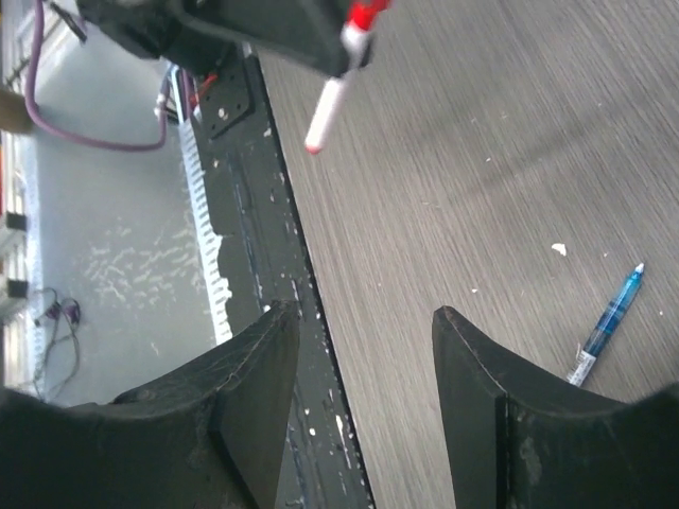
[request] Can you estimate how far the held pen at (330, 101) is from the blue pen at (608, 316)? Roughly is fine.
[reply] 20 centimetres
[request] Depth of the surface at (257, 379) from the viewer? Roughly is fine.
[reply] 10 centimetres
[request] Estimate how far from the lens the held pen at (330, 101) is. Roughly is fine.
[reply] 20 centimetres
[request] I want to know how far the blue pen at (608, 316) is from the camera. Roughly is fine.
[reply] 26 centimetres
